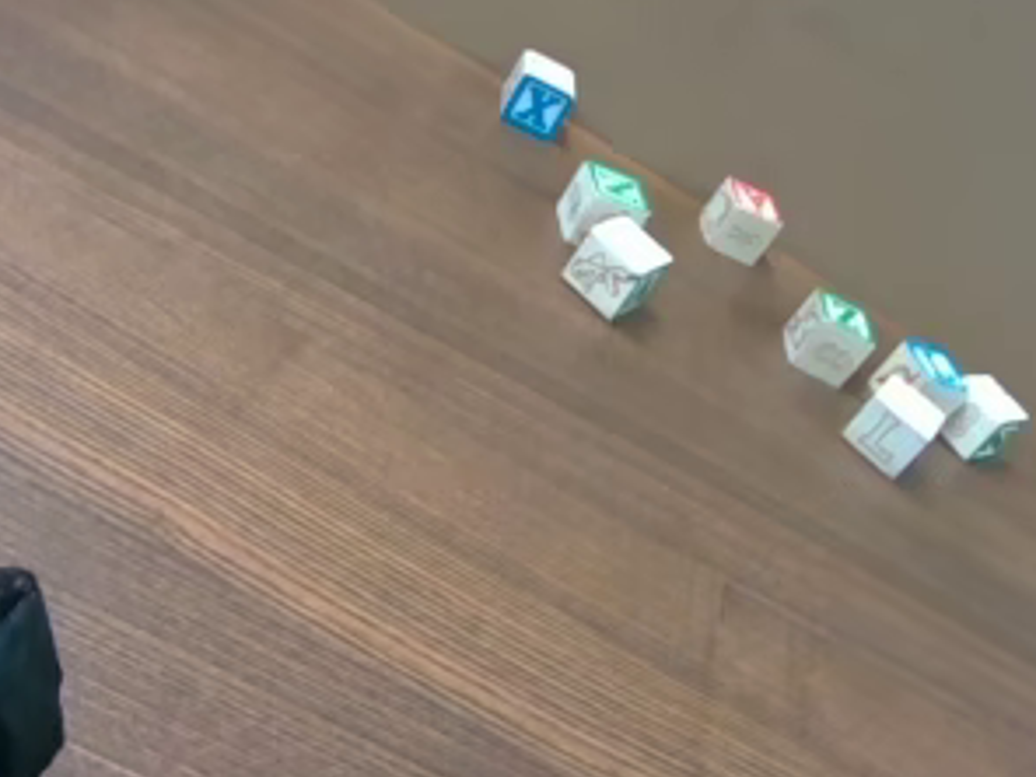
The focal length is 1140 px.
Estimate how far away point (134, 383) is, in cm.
32.3
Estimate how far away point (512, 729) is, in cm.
29.8
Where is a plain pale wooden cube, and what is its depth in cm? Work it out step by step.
Pixel: (897, 421)
Opposite edges: (866, 458), (923, 392)
Span in the image = sqrt((923 - 866)**2 + (458 - 392)**2) = 87 px
Real span ~ 3.9 cm
Depth = focal length * real span / span in the image = 1140 * 3.9 / 87 = 51.1 cm
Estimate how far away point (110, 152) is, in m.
0.399
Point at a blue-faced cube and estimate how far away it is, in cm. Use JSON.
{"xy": [537, 85], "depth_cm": 58.4}
